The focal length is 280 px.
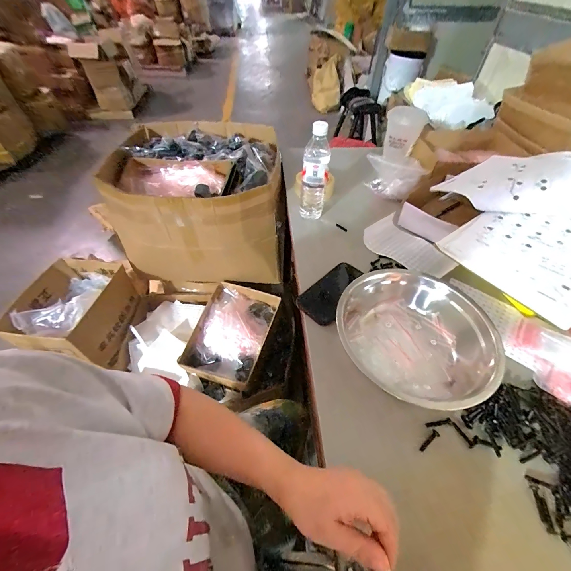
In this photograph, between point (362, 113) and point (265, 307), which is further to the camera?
point (362, 113)

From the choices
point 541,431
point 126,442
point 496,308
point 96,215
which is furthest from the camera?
point 96,215

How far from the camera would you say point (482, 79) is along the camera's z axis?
4.470ft

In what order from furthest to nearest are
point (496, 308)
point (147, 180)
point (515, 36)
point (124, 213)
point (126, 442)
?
point (515, 36)
point (147, 180)
point (124, 213)
point (496, 308)
point (126, 442)

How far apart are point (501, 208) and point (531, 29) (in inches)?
51.29

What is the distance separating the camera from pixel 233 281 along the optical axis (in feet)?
3.380

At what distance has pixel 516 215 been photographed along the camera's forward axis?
567 mm

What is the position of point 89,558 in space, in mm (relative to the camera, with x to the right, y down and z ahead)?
(-133, 186, 190)

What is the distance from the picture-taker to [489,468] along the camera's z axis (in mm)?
386

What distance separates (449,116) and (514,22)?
1.642ft

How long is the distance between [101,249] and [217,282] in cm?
137.8

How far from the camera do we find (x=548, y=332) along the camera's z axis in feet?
1.649

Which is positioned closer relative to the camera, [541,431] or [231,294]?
[541,431]

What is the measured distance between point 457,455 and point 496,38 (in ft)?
5.750

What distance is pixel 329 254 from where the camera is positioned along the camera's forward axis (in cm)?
69.9

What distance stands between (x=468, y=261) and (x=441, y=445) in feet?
1.016

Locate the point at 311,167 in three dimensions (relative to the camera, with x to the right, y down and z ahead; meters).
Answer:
(0.059, -0.272, 0.642)

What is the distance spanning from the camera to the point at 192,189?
83.9cm

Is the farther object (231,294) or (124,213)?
(231,294)

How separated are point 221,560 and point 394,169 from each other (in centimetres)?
88.4

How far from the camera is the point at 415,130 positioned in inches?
32.26

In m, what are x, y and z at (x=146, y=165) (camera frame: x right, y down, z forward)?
(-0.456, -0.393, 0.914)

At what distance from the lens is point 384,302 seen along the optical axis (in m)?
0.548
